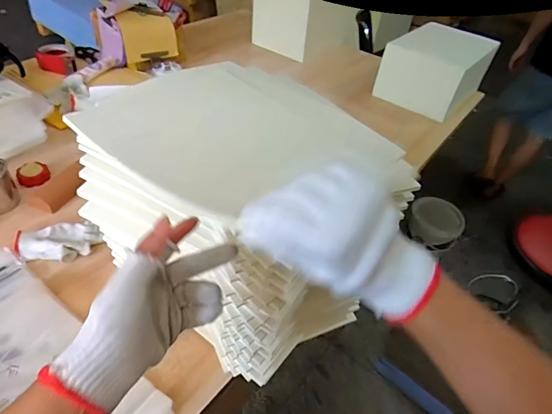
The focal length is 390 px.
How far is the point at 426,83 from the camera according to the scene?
3.814 feet

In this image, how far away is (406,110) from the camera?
1260 mm

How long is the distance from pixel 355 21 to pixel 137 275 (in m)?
1.660

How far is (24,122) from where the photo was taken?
918 mm

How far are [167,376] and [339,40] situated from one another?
4.620ft

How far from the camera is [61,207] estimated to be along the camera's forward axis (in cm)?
82.4

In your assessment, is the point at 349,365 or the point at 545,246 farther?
the point at 349,365

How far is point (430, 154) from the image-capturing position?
1.065 meters

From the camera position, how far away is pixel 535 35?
158.1 centimetres

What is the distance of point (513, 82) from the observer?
5.786ft

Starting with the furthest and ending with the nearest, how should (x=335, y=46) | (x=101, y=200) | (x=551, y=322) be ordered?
(x=335, y=46) > (x=551, y=322) > (x=101, y=200)

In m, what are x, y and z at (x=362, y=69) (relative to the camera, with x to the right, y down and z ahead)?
(0.328, -0.522, 1.477)

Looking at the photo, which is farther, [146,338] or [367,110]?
[367,110]

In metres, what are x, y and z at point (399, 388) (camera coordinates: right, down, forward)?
(0.444, 0.650, 1.400)

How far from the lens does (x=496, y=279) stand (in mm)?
1588

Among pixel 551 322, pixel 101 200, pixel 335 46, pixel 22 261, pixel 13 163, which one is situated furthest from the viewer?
pixel 335 46

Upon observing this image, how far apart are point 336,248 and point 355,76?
1298mm

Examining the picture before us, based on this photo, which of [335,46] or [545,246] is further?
[335,46]

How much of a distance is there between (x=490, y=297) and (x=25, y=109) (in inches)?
70.82

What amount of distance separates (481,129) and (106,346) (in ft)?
6.901

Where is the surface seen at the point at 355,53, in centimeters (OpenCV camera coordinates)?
(31.4, -60.7, 154.6)

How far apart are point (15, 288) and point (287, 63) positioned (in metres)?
1.134

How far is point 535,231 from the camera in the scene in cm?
114.1
